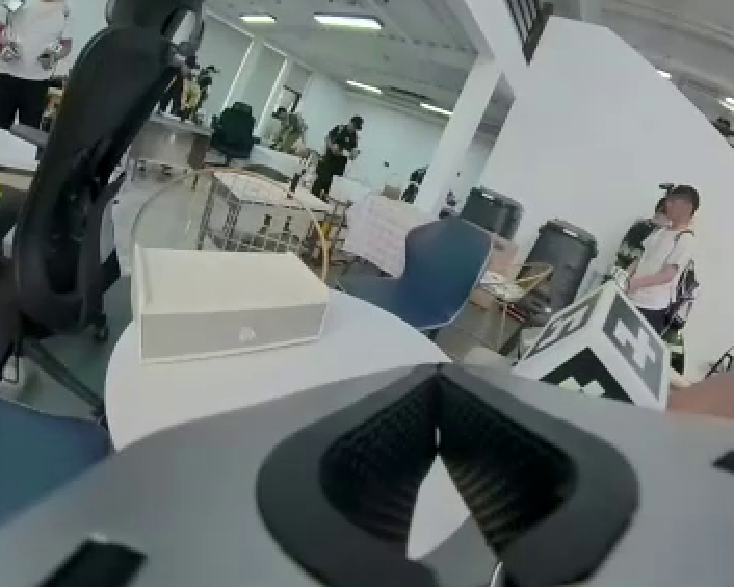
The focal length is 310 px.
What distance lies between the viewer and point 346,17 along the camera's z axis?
8.784ft

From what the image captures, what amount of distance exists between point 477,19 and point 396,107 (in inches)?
134.03

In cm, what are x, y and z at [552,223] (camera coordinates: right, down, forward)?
(174.2, -60.6, 257.9)

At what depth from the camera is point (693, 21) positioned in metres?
2.345

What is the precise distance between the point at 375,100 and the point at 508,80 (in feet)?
9.981

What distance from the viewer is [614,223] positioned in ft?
8.691

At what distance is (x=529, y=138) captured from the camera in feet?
9.915

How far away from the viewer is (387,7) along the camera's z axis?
260.2 cm

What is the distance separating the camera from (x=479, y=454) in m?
0.090

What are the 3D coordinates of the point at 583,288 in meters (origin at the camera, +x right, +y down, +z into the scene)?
(2.319, 0.045, 2.935)

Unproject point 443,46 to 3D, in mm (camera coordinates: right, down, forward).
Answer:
(857, -3064, 3052)

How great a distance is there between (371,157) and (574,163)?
11.933ft

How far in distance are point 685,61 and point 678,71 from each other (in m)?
0.296

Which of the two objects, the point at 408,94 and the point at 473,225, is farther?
the point at 408,94

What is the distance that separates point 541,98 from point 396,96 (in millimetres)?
2788

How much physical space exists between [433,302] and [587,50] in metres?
3.758

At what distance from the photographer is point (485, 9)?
5.916 ft

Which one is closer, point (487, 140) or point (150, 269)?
point (150, 269)

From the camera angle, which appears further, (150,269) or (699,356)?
(699,356)

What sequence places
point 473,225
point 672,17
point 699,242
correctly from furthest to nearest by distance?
point 672,17 > point 699,242 > point 473,225

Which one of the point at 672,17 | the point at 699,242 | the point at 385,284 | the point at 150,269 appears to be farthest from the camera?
the point at 672,17

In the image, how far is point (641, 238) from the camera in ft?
6.548

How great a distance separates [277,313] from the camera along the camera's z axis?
1.367 feet
